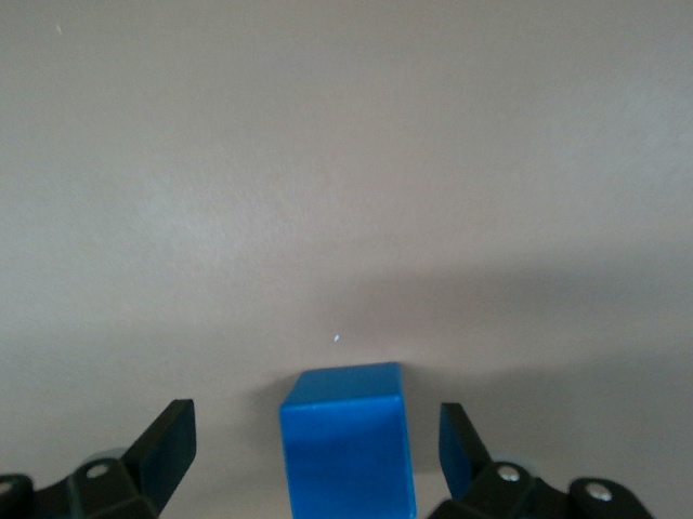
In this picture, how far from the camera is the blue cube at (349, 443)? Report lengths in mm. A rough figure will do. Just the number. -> 164
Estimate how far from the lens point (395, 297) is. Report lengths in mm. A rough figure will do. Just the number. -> 210
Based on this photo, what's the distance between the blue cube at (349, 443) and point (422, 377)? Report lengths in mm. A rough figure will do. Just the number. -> 61
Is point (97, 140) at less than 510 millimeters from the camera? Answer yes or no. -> yes
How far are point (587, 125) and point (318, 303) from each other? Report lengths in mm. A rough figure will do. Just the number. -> 157
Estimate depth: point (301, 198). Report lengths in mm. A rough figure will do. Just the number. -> 211
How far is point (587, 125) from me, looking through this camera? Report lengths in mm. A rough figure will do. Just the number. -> 200
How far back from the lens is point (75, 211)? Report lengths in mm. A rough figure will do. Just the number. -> 220
